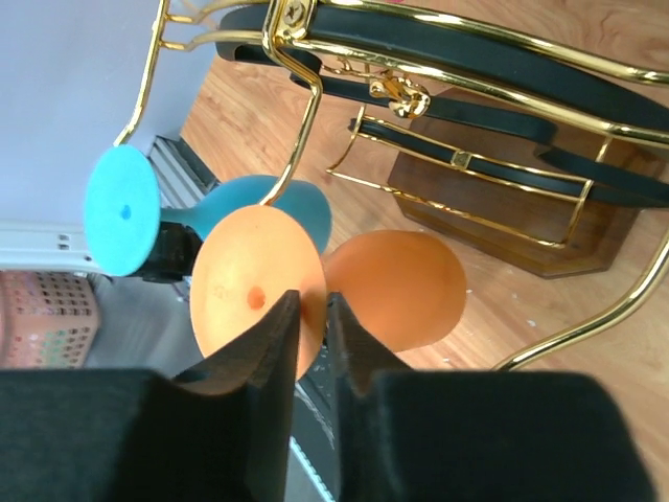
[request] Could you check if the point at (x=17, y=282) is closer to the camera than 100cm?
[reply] yes
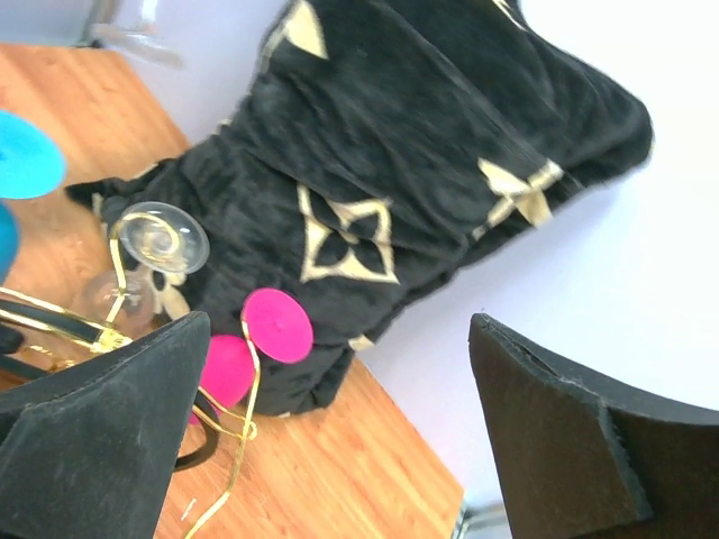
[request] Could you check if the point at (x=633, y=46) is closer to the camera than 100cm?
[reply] yes
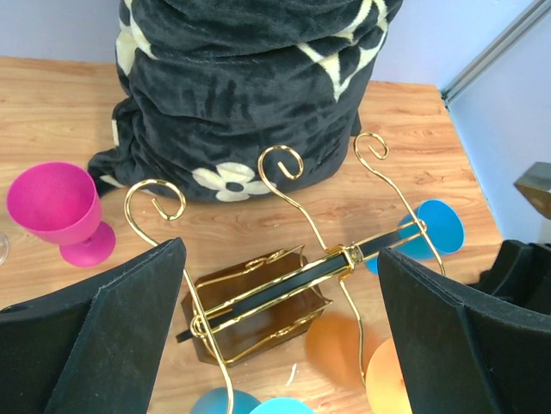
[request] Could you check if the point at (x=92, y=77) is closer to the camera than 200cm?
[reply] yes
